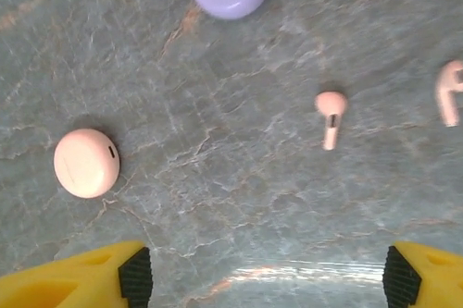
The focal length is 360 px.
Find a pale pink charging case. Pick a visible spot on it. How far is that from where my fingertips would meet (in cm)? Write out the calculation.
Where the fingertips would meet: pixel (267, 257), depth ~ 9.3 cm
Pale pink charging case: pixel (86, 156), depth ~ 24.7 cm
Ahead = object depth - fingertip depth = 24.7 - 9.3 = 15.4 cm
Right of the fingertips ~ -12.3 cm
Down from the fingertips ~ -1.1 cm
Total distance = sqrt(ahead**2 + right**2 + down**2) = sqrt(15.4**2 + (-12.3)**2 + (-1.1)**2) = 19.7 cm
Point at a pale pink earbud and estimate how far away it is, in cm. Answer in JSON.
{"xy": [454, 76], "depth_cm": 17.2}
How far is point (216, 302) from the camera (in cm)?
25.0
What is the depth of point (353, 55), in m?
0.199
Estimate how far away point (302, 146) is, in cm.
21.5
